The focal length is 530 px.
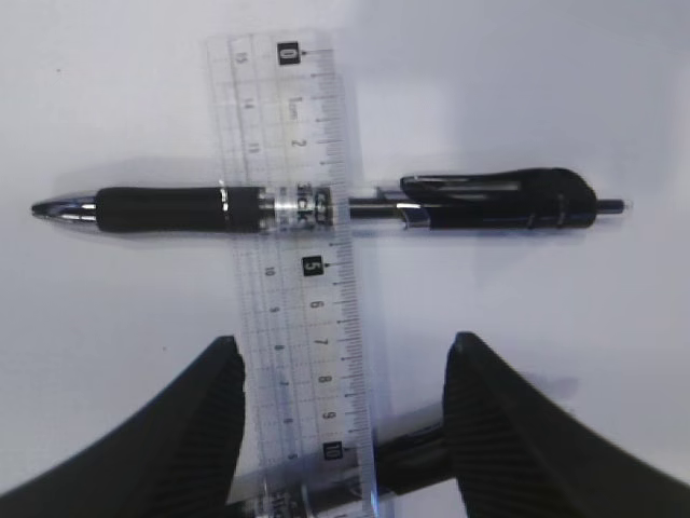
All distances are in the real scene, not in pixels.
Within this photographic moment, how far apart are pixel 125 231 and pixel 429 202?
0.075 metres

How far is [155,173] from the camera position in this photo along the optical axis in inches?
5.27

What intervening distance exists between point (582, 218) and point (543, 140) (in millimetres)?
23

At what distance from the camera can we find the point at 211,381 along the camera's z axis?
0.307ft

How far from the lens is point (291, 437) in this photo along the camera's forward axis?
138 millimetres

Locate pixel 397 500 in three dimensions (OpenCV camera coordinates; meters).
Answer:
(0.015, 0.076, 0.155)

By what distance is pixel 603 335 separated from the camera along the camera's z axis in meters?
0.151

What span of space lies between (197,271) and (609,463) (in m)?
0.103

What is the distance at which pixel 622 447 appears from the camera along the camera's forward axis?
0.158 meters

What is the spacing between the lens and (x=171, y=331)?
14.1 cm

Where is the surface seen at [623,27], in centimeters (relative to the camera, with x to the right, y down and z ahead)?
(7.1, -5.4, 13.7)

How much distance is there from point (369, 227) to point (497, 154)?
0.039m

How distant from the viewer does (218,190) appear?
129mm

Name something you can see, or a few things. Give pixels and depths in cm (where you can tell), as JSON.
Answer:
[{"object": "black pen", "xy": [322, 203], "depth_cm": 12.9}, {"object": "clear ruler", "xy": [303, 247]}]

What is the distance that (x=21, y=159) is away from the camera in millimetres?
131
